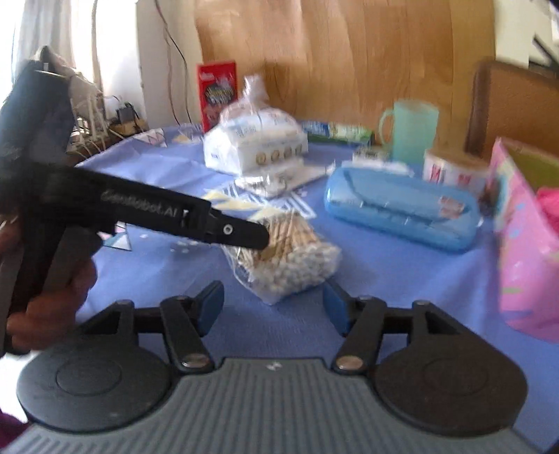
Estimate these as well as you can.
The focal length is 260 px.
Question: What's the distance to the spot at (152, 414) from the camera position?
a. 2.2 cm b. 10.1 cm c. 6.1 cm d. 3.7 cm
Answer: d.

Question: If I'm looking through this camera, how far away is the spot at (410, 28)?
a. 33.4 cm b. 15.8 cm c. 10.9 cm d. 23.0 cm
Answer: a.

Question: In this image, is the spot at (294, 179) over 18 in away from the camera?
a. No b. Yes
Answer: a.

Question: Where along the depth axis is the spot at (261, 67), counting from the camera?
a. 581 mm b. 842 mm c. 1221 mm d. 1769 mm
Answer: a.

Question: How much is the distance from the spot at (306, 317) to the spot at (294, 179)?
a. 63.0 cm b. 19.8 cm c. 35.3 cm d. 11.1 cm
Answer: b.

